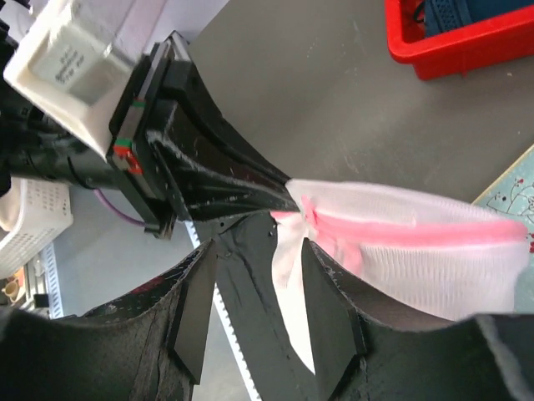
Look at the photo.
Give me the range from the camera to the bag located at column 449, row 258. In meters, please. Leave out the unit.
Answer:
0.158
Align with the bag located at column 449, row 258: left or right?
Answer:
right
